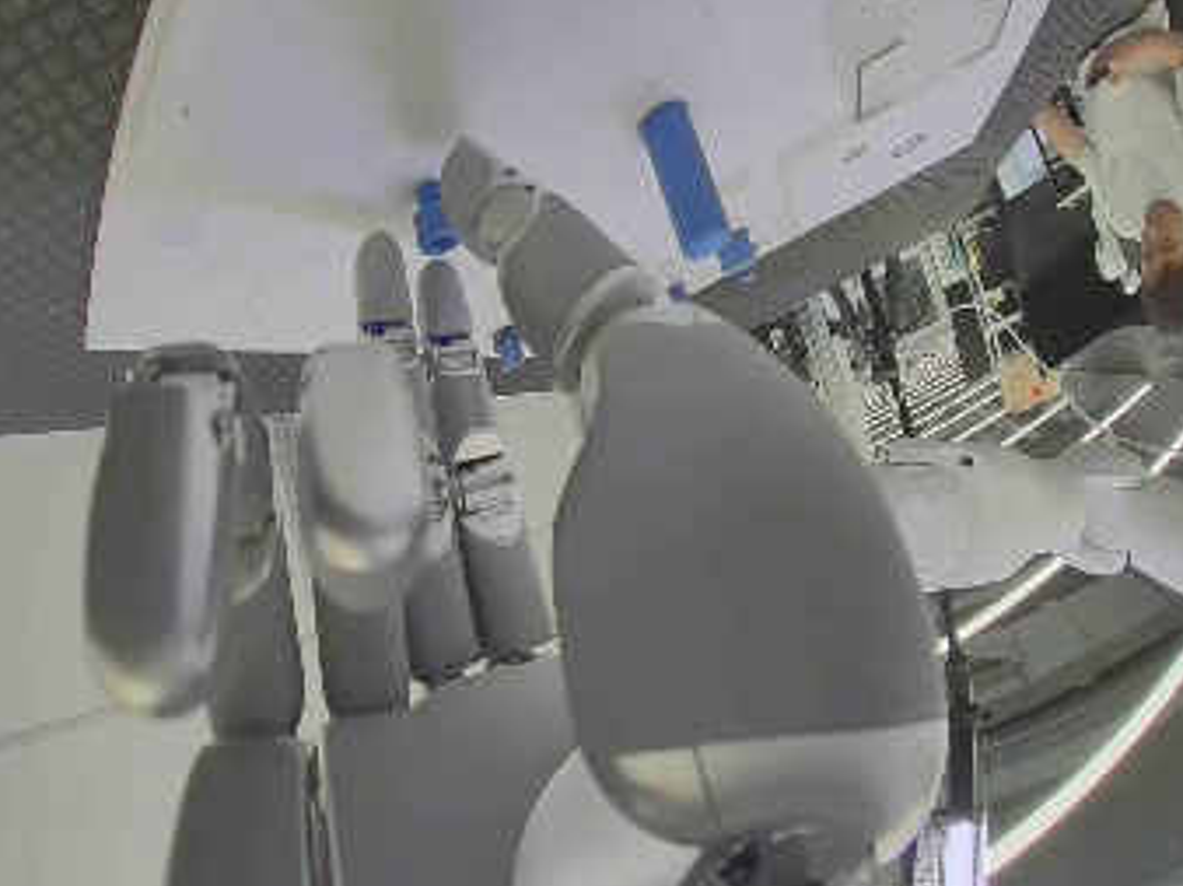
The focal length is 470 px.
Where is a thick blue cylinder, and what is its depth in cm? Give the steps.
Location: (670, 138)
Edge pixels: (660, 108), (711, 253)
Span in the image = sqrt((711 - 660)^2 + (253 - 108)^2) = 154 px
Physical span: about 4.1 cm
Depth = focal length * physical span / span in the image = 470 * 4.1 / 154 = 12.5 cm
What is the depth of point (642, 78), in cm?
13.5
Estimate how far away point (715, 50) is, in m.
0.131
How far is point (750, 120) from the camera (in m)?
0.171
